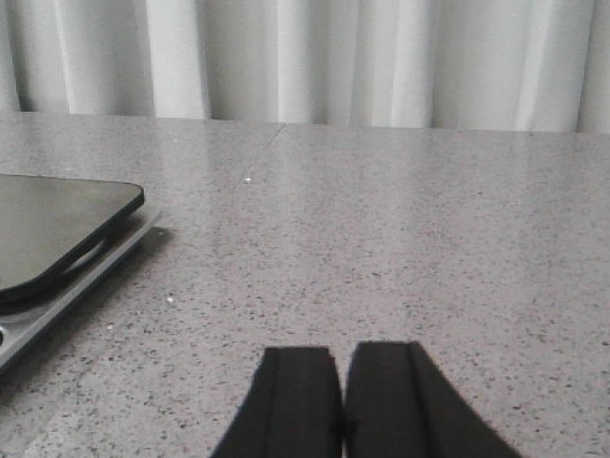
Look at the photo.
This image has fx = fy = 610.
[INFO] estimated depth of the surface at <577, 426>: 246 mm
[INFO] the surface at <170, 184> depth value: 514 mm
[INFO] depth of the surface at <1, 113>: 737 mm
